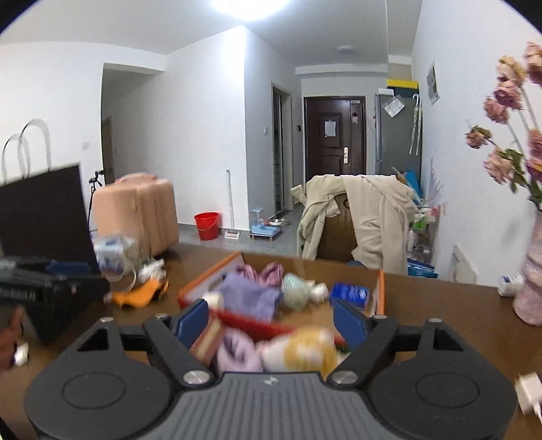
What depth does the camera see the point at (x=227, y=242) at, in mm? 3013 millimetres
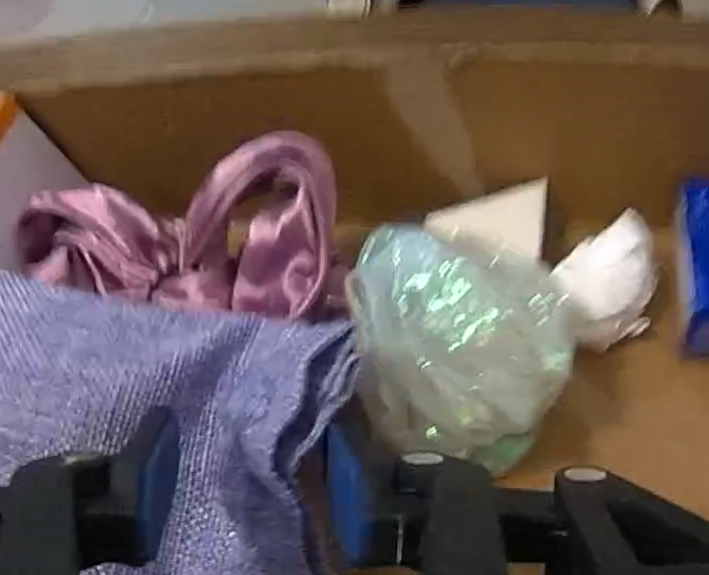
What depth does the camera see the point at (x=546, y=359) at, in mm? 174 millimetres
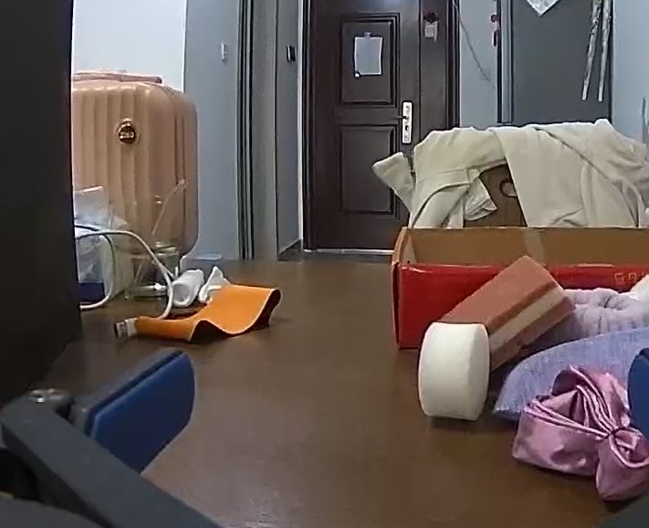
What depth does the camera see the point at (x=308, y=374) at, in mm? 505 millimetres
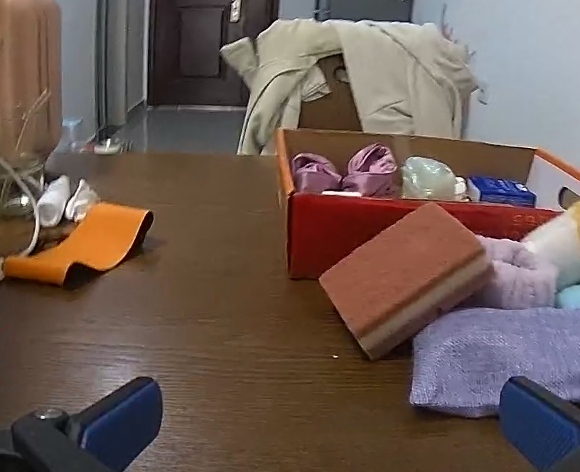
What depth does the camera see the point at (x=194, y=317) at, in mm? 361 millimetres
